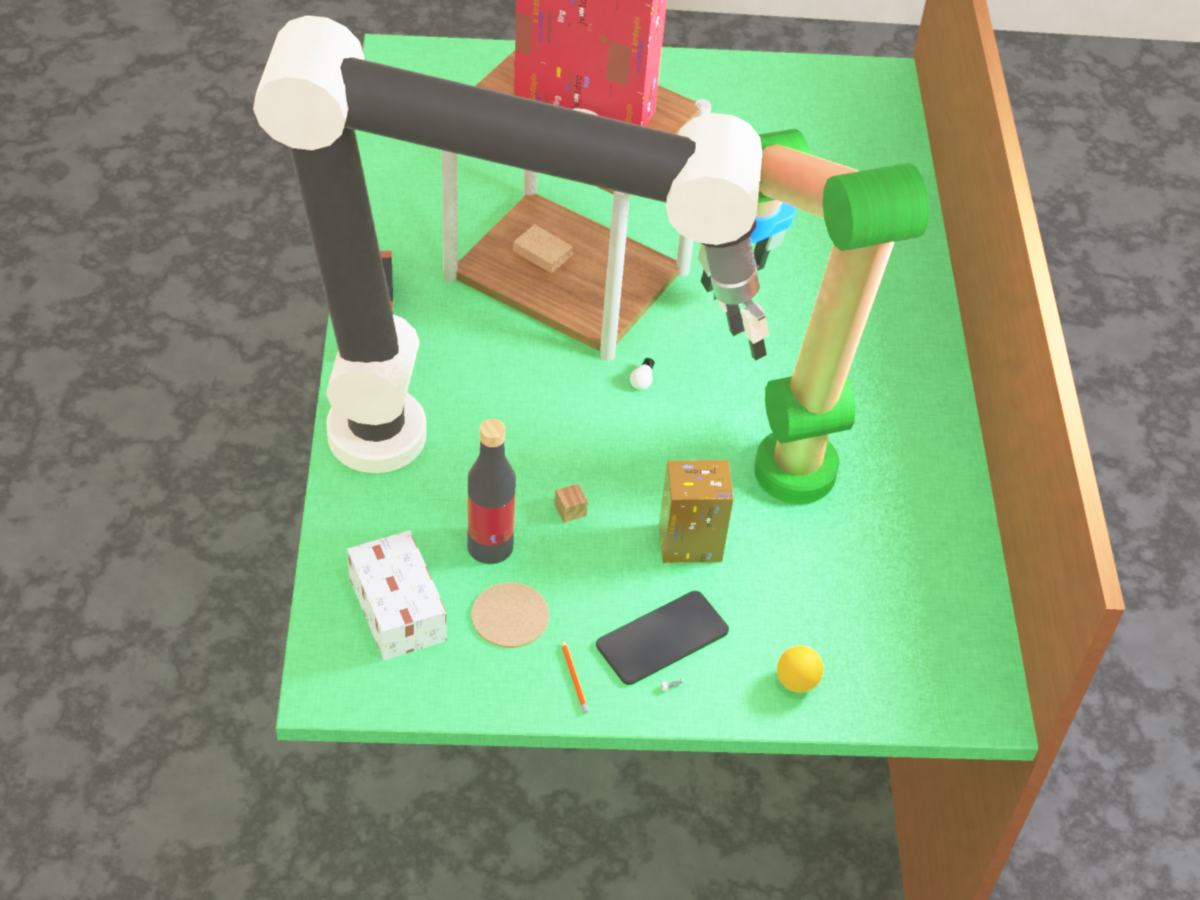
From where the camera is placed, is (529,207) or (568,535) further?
(529,207)

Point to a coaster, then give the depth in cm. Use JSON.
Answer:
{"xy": [510, 615], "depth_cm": 231.2}

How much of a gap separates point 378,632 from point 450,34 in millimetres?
2384

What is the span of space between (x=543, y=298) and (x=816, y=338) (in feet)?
1.80

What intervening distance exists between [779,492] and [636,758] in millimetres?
802

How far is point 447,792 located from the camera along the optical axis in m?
3.02

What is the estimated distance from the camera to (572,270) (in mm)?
2698

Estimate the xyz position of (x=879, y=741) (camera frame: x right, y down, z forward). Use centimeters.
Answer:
(33.7, 35.1, 222.9)

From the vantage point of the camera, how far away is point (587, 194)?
9.288 ft

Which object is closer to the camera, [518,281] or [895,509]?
[895,509]

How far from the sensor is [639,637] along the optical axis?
229.7 centimetres

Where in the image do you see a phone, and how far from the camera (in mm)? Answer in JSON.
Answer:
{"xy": [662, 637], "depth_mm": 2299}

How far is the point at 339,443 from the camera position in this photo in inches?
95.95

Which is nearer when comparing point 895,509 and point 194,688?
point 895,509

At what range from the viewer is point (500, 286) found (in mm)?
2668

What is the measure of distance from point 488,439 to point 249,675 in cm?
112.0

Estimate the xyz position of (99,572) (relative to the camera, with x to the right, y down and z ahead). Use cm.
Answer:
(-88.2, 21.6, 326.4)

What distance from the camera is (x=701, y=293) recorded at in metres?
2.71

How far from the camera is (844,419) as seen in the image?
2365 mm
